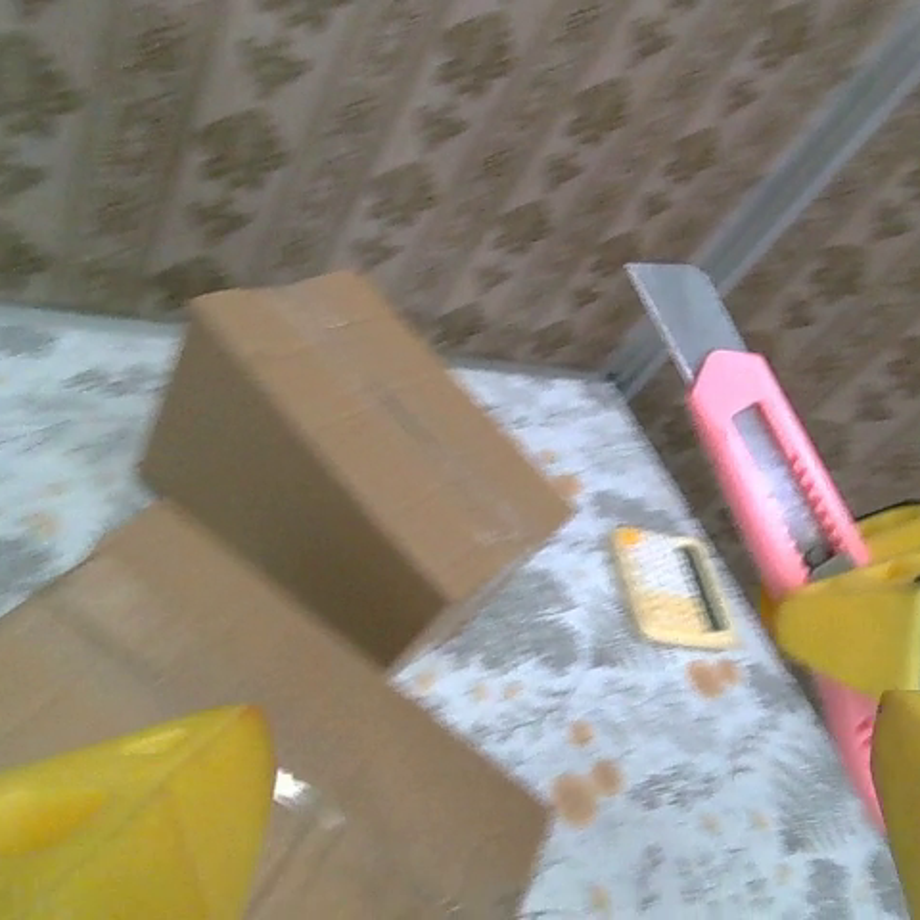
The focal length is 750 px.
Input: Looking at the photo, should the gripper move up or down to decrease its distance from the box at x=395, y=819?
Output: down
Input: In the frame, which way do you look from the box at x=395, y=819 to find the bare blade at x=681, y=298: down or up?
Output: up
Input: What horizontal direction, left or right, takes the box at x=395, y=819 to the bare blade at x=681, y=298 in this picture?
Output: right
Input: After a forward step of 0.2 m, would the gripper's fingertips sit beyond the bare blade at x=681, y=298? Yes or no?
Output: yes
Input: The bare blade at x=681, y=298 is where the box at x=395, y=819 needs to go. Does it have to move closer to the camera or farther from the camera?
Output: closer
